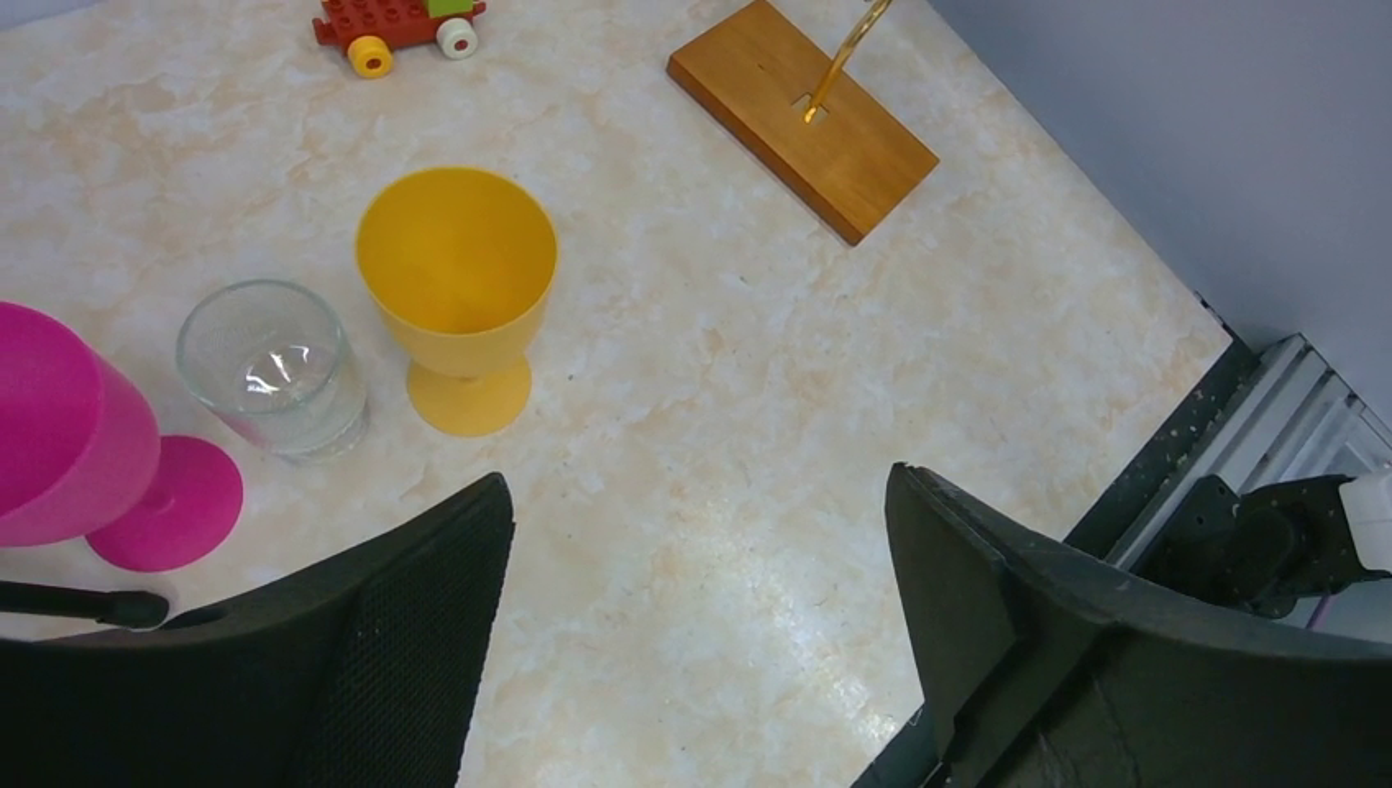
Input: Numbering them 1 and 2 from the left in this photo, which gets number 1, the pink goblet or the yellow cup?
Output: the pink goblet
Input: Printed on a clear overhead transparency and flipped over, which side of the pink goblet would the yellow cup show up on, right or left?
Output: left
Input: Suppose the image is mirrored top-to-bottom; is the yellow cup then positioned higher in it than the pink goblet?
Output: no
